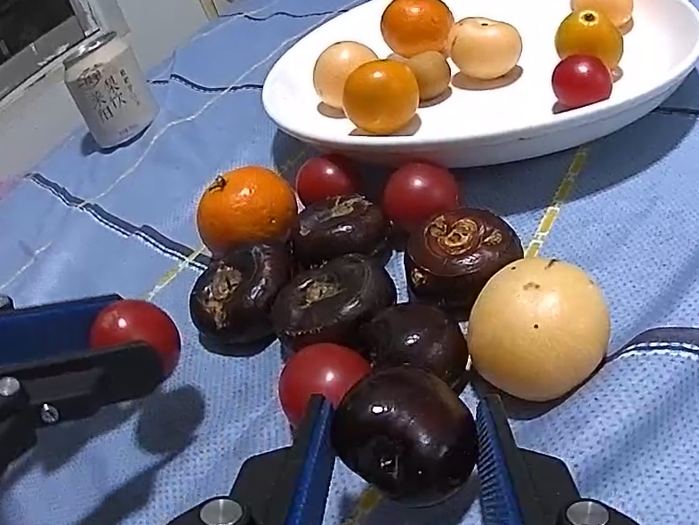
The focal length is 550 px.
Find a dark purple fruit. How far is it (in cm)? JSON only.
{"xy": [405, 433], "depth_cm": 11.1}
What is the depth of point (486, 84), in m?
0.291
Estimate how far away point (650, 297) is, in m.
0.172
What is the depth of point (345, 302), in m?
0.176
